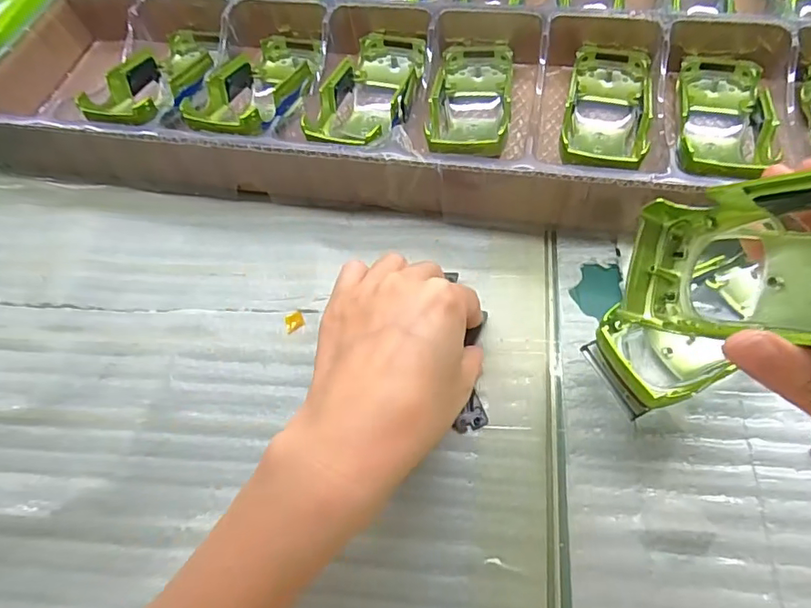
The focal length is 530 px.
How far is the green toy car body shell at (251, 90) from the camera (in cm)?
39.6
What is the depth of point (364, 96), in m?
0.366
